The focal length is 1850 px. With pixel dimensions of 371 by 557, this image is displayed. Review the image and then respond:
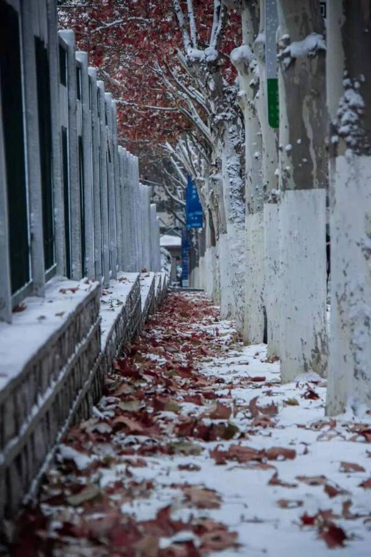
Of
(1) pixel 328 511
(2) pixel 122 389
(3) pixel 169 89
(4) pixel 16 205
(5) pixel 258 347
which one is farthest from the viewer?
(3) pixel 169 89

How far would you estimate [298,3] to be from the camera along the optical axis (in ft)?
48.8

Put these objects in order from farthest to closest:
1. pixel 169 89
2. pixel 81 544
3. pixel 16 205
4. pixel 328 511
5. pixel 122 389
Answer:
pixel 169 89, pixel 122 389, pixel 16 205, pixel 328 511, pixel 81 544

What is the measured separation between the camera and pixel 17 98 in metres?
11.0

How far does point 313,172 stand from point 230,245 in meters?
15.2

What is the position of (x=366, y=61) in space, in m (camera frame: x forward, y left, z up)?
(11.78, -1.16, 1.39)

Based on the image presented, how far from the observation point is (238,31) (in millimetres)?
36300

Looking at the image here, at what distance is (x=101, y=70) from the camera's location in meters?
48.3

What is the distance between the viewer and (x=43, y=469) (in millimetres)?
7686

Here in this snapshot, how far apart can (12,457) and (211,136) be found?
3313cm

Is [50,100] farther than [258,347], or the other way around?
[258,347]

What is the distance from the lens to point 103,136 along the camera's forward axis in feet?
75.2

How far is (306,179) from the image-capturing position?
49.7 ft

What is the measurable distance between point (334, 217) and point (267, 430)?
157 cm

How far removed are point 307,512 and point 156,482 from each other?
0.80m

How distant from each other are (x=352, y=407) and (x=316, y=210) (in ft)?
11.1

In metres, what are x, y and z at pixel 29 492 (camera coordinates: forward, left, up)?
(7.09, 0.60, -0.82)

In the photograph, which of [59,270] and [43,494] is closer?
[43,494]

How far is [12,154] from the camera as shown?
1052 cm

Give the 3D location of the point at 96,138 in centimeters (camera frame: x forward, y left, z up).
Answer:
(2119, 102, 161)

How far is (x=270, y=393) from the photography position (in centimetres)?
1436

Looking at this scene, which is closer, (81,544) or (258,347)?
(81,544)

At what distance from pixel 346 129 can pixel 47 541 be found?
5.95 m
